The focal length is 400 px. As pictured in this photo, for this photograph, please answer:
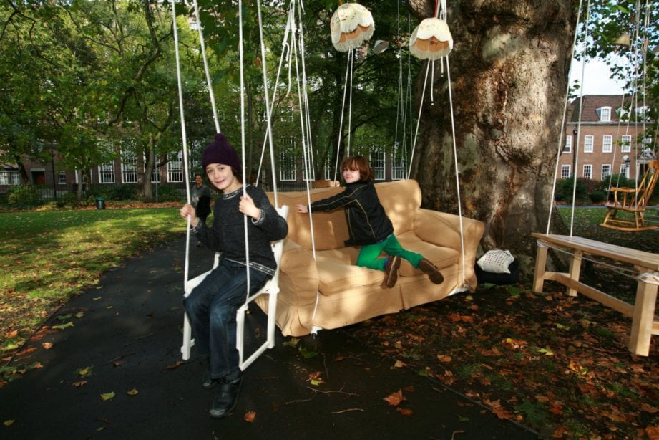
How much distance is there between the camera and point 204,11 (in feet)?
19.5

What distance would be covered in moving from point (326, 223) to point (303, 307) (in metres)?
1.36

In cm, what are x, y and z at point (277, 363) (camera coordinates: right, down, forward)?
(-39, 108, 303)

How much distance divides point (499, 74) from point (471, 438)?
13.1 feet

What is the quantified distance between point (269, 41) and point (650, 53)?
10.2 m

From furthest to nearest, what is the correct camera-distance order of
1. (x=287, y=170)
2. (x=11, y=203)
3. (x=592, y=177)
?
1. (x=592, y=177)
2. (x=287, y=170)
3. (x=11, y=203)

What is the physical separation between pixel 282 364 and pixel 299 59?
11998 millimetres

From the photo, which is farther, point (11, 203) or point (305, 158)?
point (11, 203)

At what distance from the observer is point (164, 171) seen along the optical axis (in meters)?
34.3

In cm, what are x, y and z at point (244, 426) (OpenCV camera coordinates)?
(-48, 116, 227)

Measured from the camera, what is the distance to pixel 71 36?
15.0 meters

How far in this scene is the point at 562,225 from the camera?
5293mm

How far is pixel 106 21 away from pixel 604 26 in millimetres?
24281

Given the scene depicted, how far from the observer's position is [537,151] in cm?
475

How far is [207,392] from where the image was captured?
8.66ft

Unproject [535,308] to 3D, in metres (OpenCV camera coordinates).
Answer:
(2.11, 0.90, 4.12)

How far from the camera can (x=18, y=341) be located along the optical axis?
3.48 m

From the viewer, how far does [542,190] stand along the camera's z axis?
4.90 m

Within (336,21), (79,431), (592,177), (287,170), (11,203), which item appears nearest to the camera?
(79,431)

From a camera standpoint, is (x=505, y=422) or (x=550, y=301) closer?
(x=505, y=422)

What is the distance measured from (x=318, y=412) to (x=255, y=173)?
88.1 feet

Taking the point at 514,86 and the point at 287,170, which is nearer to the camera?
the point at 514,86

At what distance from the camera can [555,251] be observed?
493 cm
